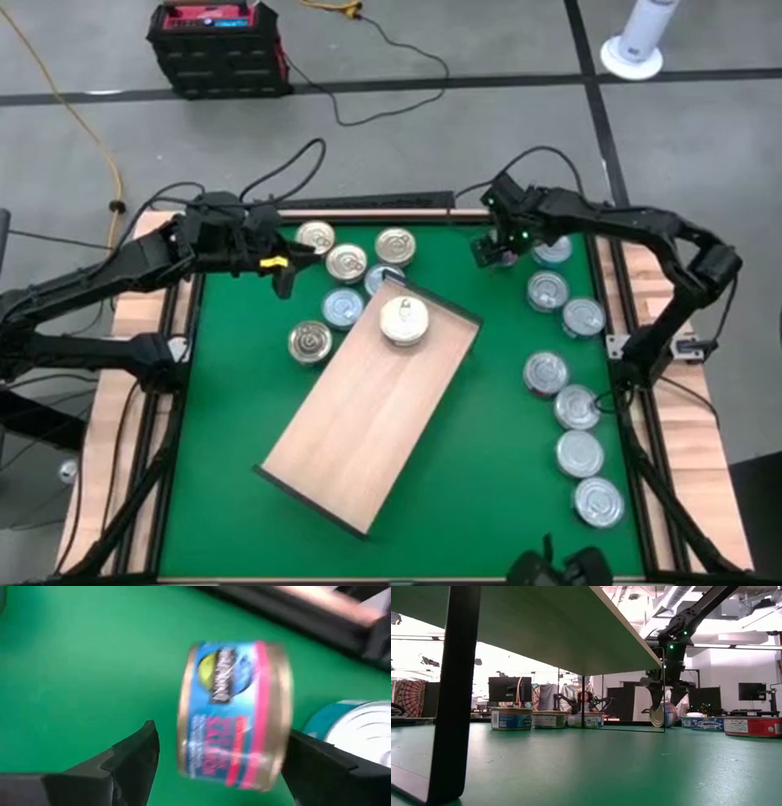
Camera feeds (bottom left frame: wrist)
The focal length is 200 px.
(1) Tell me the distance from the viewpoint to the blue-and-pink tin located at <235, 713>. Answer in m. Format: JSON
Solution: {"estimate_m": 0.079}
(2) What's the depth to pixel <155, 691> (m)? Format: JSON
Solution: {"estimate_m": 0.161}
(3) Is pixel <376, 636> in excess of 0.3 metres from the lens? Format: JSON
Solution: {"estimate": false}
